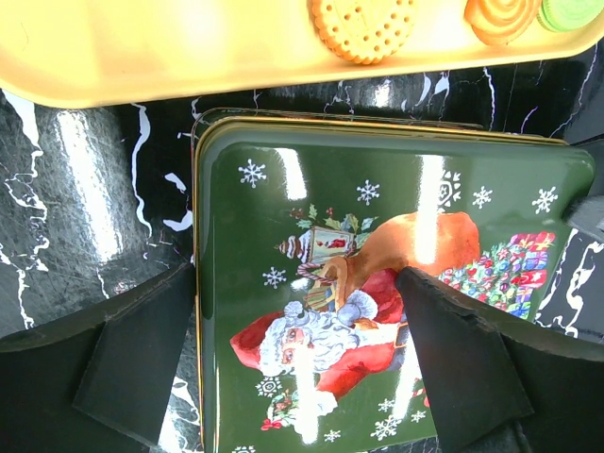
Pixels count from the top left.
Tell me if the tool tip is pointed at the yellow tray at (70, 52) with no more than 0.05 meters of miss.
Answer:
no
What's the distance to the yellow tray from the camera position (meters)? Reply in plain English.
Answer:
The picture puts the yellow tray at a depth of 0.138 meters.
How far forward until the jaws are level with the orange cookie at (363, 30) (meters)? Reply in plain English.
Answer:
Looking down the gripper's axis, the fingertips are behind the orange cookie at (363, 30) by 0.086 meters.
so is the orange cookie at (363, 30) left of the tool tip or what
Answer:
no
